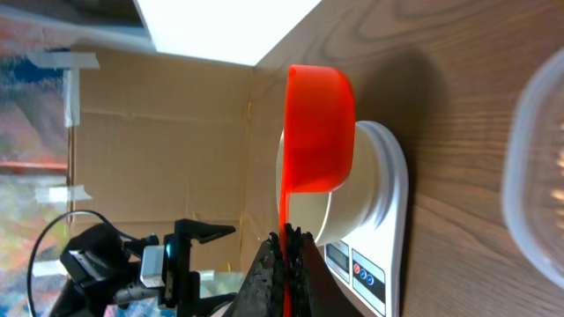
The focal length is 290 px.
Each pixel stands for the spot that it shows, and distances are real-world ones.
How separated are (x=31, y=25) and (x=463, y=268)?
1.248 m

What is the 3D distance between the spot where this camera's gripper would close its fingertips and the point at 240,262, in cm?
114.0

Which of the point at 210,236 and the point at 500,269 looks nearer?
the point at 500,269

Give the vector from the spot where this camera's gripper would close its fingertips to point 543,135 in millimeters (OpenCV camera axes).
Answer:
(127, -45, 42)

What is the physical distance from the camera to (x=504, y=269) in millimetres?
212

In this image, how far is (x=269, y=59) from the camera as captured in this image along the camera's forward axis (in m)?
0.881

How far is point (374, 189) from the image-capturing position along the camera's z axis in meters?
0.290

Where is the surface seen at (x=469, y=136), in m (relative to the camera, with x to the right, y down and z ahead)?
(0.163, -0.018, 0.243)

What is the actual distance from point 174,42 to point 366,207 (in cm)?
84.9

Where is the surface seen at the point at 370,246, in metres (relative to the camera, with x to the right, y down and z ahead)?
(0.106, 0.103, 0.330)

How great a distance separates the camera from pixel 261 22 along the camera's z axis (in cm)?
68.4

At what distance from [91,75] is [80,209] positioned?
45.8 cm

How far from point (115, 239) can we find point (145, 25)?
0.629 m

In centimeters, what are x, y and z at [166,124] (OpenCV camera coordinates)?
(-40.9, -11.7, 103.2)

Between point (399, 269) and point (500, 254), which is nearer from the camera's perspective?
point (500, 254)

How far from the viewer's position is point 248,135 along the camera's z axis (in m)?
1.123

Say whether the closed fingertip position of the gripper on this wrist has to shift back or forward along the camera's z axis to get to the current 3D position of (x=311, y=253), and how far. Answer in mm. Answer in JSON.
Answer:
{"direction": "back", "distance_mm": 19}

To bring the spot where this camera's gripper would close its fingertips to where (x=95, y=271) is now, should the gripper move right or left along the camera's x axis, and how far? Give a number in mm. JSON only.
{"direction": "left", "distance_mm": 254}

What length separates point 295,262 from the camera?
0.076m

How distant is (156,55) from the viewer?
100.3 cm

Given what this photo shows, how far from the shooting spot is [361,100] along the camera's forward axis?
40.0 centimetres

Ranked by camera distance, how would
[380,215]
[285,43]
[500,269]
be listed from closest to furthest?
[500,269]
[380,215]
[285,43]

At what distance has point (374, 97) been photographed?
0.374 meters

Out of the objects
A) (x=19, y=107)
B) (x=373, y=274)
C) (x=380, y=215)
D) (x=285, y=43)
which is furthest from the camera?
(x=19, y=107)

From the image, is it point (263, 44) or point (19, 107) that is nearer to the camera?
point (263, 44)

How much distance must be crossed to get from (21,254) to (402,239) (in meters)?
1.201

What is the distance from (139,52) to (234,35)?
1.348 feet
